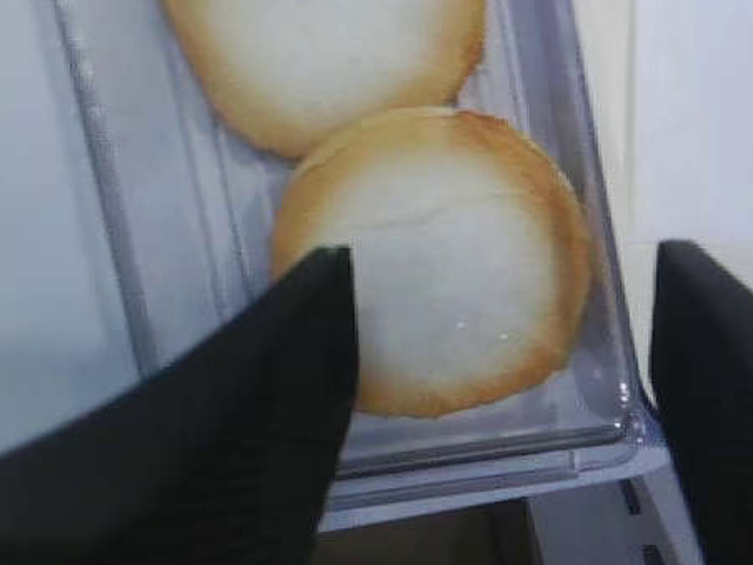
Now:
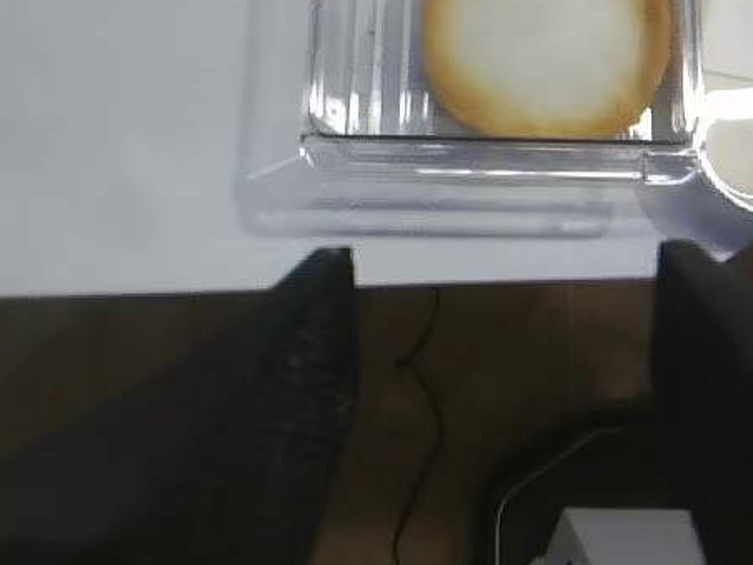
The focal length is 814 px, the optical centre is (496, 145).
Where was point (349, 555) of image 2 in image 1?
hidden
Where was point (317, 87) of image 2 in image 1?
hidden
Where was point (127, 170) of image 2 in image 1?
hidden
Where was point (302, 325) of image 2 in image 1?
on the gripper
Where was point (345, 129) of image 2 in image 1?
hidden
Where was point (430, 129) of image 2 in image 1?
hidden
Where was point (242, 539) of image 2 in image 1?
on the gripper
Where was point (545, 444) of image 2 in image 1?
hidden
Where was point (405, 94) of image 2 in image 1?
hidden
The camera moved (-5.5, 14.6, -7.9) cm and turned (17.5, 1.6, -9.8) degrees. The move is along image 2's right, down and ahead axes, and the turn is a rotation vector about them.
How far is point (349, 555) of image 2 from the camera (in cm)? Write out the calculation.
Match in image 1: hidden, so can't triangulate
Depth by eye ~ 104.0 cm
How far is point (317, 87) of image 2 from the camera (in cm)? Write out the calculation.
Match in image 1: hidden, so can't triangulate
Depth by eye ~ 29.0 cm
